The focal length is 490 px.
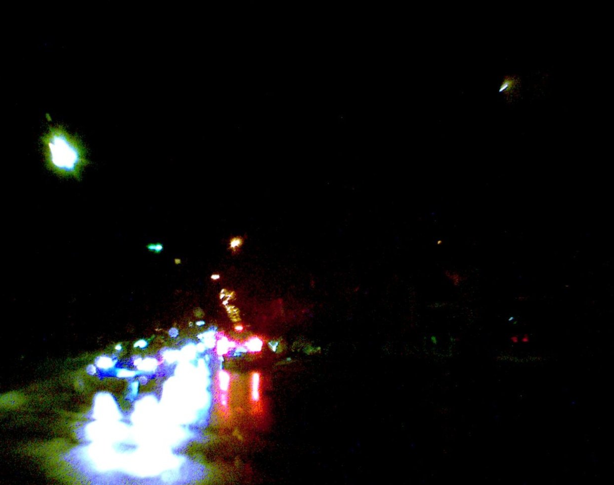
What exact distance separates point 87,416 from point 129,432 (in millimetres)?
1873

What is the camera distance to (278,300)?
2674 cm

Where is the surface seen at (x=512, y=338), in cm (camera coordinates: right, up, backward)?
(726, -339, -1824)

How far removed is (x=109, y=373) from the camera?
12674 millimetres

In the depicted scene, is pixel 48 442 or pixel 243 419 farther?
pixel 243 419

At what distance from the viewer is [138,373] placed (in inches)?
507

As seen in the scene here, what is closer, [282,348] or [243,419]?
[243,419]

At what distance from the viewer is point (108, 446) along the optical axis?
228 inches

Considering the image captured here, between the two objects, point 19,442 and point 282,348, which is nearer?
point 19,442

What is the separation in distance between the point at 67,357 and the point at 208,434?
28.6 meters

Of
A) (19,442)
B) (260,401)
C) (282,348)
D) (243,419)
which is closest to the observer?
(19,442)

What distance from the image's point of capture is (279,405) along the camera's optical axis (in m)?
9.31

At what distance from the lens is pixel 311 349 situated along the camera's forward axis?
1114 inches

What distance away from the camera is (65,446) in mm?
5672

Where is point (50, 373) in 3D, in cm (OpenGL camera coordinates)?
(-2348, -1137, -4086)

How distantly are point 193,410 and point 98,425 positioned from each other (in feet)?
6.77

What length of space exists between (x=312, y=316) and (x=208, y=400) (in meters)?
48.9

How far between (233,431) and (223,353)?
54.0 ft

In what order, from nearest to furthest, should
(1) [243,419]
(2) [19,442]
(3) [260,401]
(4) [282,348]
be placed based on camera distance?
(2) [19,442] → (1) [243,419] → (3) [260,401] → (4) [282,348]

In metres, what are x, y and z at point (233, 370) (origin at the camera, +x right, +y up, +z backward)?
(-3.53, -5.92, -22.55)

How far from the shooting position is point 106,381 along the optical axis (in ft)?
41.1

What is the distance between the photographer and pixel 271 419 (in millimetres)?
7727

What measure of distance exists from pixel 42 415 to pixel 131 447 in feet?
10.2
